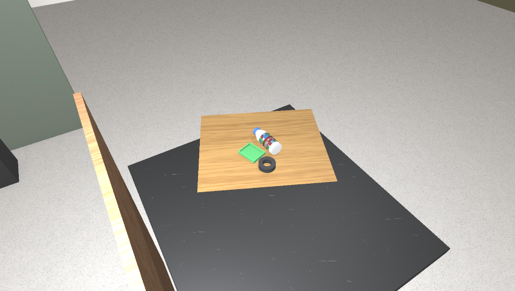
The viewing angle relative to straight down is 45 degrees.
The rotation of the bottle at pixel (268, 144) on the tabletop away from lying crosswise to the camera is 54 degrees.
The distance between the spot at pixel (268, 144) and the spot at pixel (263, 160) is 6.4 centimetres.
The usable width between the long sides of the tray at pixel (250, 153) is 5.7 centimetres.
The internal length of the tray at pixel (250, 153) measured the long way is 7.2 centimetres.
